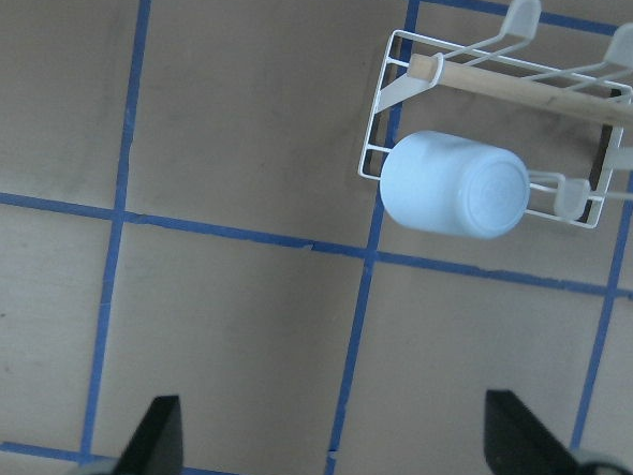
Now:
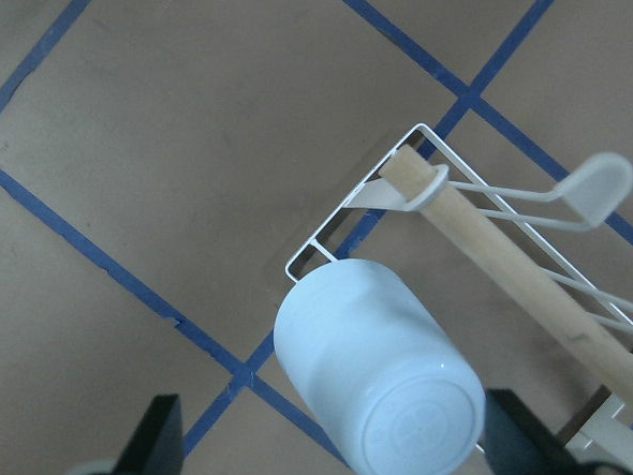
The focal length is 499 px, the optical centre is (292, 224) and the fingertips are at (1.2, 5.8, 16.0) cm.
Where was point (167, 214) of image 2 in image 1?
[267, 183]
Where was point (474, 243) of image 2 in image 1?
[475, 83]
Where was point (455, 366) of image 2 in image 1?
[498, 153]
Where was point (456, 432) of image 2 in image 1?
[516, 187]
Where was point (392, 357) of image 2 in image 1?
[462, 168]
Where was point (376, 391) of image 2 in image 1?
[463, 189]
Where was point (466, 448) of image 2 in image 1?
[525, 193]
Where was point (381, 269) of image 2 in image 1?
[425, 132]
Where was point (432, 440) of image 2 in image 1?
[505, 197]
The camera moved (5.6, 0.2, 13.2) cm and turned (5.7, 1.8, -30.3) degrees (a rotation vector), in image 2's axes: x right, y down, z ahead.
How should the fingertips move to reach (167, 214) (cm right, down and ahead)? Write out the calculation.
In image 1: (267, 183)
Lens distortion: small
Corrected for the turn = (267, 183) rotated by (-5.7, -1.8, 30.3) degrees = (263, 219)
Disparity in x = 263 − 167 = 96 px
Pixels from centre = 263 − 292 = -29 px
Depth = (focal length × move right − pixels from centre × move ahead) ÷ disparity = (499 × 5.6 − (-29) × 13.2) ÷ 96 = (2794.4 − (-382.8)) ÷ 96 = 3177.2 ÷ 96 = 33.1 cm
Right of the camera = (x − centre x) × depth ÷ focal length = (167 − 292) × 33.1 ÷ 499 = -8.3 cm
Down from the camera = (y − centre y) × depth ÷ focal length = (214 − 224) × 33.1 ÷ 499 = -0.7 cm
Offset = (right, down, depth) − fingertips = (-8.3, -0.7, 33.1) − (1.2, 5.8, 16.0) = (-9.5, -6.5, 17.1) cm
Between the fingers? no
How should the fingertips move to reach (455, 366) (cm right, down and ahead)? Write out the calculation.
In image 1: (498, 153)
Lens distortion: small
Corrected for the turn = (498, 153) rotated by (-5.7, -1.8, 30.3) degrees = (476, 309)
Disparity in y = 309 − 366 = -57 px
Pixels from centre = 309 − 224 = 85 px
Depth = (focal length × move down − pixels from centre × move ahead) ÷ disparity = (499 × 0.2 − 85 × 13.2) ÷ (-57) = (99.8 − 1122) ÷ (-57) = -1022.2 ÷ (-57) = 17.9 cm
Right of the camera = (x − centre x) × depth ÷ focal length = (455 − 292) × 17.9 ÷ 499 = 5.8 cm
Down from the camera = (y − centre y) × depth ÷ focal length = (366 − 224) × 17.9 ÷ 499 = 5.1 cm
Offset = (right, down, depth) − fingertips = (5.8, 5.1, 17.9) − (1.2, 5.8, 16.0) = (4.6, -0.7, 1.9) cm
Between the fingers? no
